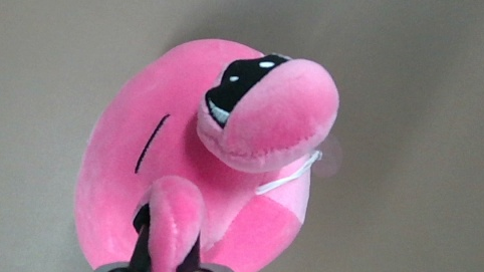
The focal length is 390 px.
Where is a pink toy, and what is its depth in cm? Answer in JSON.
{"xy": [210, 137], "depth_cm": 15.4}
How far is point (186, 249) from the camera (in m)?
0.133
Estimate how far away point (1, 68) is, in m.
0.402
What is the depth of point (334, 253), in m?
0.436
